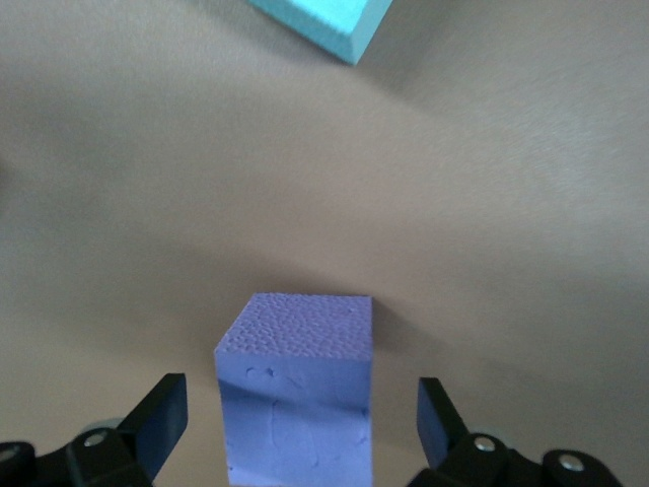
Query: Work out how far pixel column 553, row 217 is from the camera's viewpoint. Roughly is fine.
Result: Roughly 17 cm.
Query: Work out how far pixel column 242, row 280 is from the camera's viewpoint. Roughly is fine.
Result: Roughly 20 cm.
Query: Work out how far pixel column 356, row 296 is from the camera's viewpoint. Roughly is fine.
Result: Roughly 19 cm.
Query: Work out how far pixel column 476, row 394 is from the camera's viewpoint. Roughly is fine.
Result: Roughly 20 cm.
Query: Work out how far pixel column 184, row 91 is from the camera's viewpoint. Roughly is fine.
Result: Roughly 17 cm.
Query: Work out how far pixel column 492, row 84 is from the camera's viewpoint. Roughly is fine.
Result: Roughly 16 cm.
